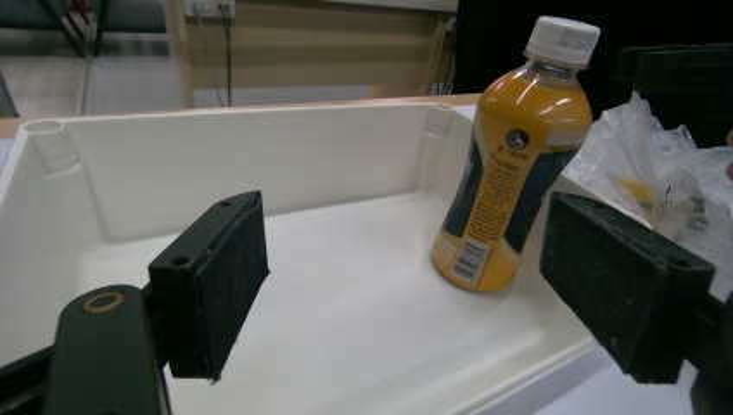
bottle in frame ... yes
